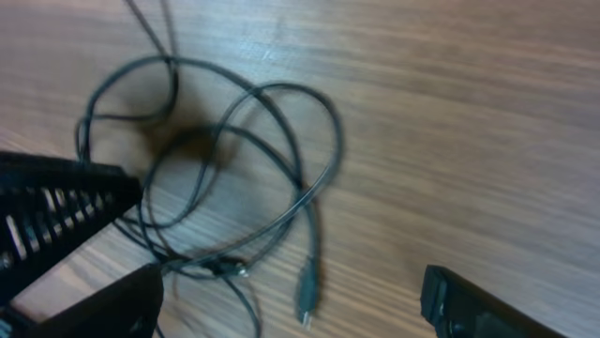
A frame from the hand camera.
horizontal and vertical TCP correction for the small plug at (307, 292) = Right: 0.6 centimetres, down: 9.4 centimetres.
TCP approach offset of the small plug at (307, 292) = 8.3 centimetres.
